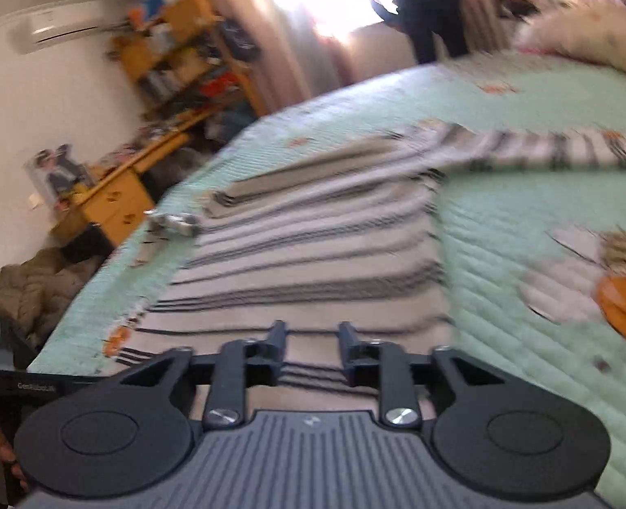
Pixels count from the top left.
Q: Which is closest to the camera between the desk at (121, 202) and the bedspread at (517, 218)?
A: bedspread
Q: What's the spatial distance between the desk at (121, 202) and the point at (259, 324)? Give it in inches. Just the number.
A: 62.0
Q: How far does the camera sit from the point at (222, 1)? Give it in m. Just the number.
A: 1.771
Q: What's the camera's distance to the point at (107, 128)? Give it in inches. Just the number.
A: 73.2
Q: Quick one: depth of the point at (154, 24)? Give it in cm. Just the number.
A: 172.9
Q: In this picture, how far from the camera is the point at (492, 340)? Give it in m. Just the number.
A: 0.166
